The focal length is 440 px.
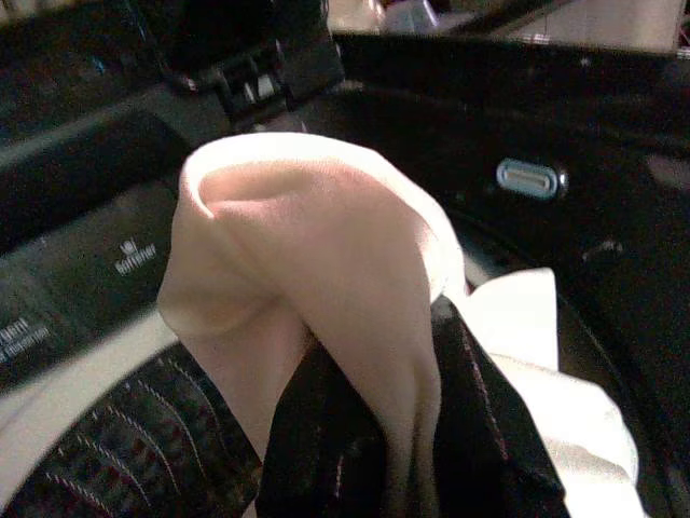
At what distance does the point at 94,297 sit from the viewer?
1.093ft

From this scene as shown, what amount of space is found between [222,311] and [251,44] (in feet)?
0.855

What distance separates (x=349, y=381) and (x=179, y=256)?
48mm

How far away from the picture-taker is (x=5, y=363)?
325 mm

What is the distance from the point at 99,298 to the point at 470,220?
0.285m

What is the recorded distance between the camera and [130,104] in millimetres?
281

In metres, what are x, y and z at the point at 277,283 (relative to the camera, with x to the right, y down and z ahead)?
(-0.012, 0.004, 0.071)

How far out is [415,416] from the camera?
0.061 meters

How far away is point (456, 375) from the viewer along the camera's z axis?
62 millimetres

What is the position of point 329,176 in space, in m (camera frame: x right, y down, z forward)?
(-0.003, -0.014, 0.074)

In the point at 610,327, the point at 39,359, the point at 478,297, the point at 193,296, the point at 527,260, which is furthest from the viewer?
the point at 39,359

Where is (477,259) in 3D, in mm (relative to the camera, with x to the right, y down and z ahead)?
(92, -1, 314)

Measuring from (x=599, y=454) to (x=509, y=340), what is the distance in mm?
34

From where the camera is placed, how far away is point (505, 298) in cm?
13.4

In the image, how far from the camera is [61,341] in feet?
1.114

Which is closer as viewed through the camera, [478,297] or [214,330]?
[214,330]

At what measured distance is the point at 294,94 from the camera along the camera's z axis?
330 mm

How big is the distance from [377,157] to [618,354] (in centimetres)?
20.4

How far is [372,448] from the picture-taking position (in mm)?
59

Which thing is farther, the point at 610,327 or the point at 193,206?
the point at 610,327

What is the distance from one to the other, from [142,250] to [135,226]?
2.1cm

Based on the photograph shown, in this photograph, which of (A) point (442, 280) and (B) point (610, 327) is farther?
(B) point (610, 327)

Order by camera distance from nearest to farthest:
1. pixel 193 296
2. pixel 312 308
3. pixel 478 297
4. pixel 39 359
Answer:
1. pixel 312 308
2. pixel 193 296
3. pixel 478 297
4. pixel 39 359
